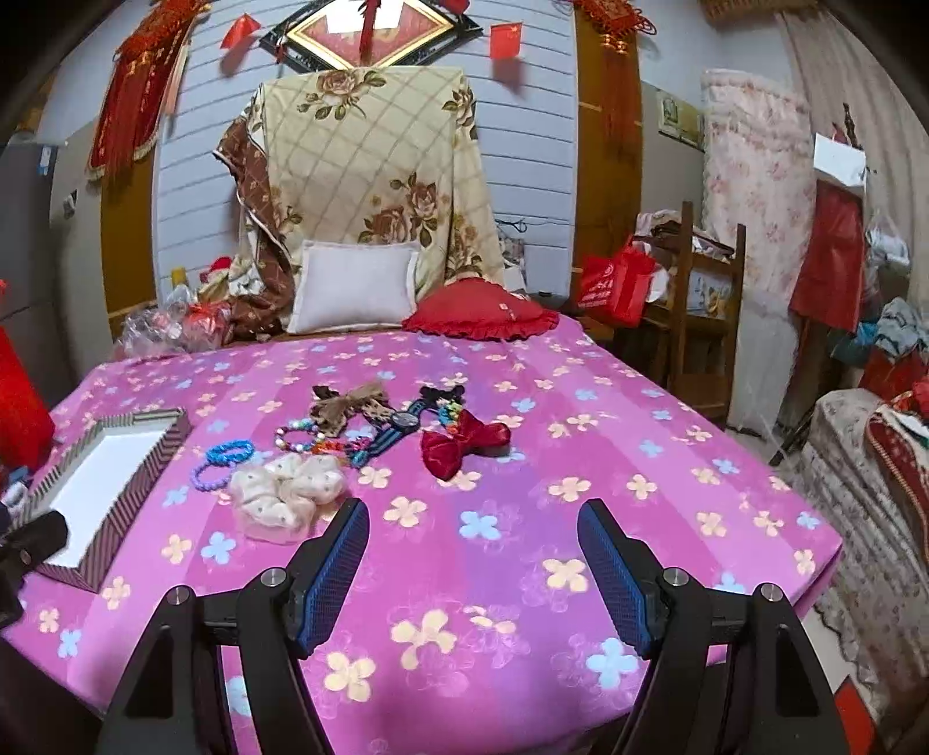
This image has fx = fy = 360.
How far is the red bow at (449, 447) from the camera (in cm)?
43.3
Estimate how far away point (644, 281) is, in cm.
113.5
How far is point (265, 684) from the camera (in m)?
0.041
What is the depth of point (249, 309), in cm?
93.8
